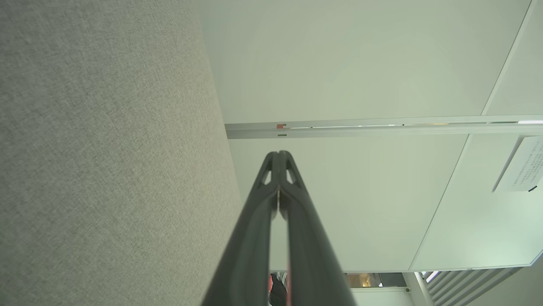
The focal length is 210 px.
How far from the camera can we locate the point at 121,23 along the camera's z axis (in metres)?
0.18

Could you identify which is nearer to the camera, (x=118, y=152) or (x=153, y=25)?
(x=118, y=152)

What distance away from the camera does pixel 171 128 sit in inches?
9.90

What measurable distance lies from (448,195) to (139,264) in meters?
1.12

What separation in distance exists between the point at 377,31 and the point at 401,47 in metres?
0.09

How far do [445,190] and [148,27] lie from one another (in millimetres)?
1121

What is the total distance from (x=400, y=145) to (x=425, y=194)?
0.964 ft

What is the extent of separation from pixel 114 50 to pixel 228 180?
0.36 m

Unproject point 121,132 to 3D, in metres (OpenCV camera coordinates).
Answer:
(-0.132, -0.012, 0.180)

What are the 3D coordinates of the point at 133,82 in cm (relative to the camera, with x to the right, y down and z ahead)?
(-13.0, -6.0, 19.1)

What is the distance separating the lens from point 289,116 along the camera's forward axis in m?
0.78

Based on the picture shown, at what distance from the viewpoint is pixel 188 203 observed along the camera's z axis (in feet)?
0.95

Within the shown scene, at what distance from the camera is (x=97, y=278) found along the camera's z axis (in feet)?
0.52

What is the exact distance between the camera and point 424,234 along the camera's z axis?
99.8cm

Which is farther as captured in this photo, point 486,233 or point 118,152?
point 486,233

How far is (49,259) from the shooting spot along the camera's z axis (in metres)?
0.13

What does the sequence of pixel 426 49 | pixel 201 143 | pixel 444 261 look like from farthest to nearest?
pixel 444 261, pixel 426 49, pixel 201 143

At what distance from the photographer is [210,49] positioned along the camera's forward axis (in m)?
0.67

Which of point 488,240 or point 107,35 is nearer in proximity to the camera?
point 107,35

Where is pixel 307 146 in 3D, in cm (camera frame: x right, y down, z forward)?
(14.5, 0.0, 82.6)

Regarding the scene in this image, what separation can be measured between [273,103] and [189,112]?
0.48 metres

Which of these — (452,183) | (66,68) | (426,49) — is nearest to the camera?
(66,68)

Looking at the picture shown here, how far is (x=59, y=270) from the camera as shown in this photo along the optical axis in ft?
0.43
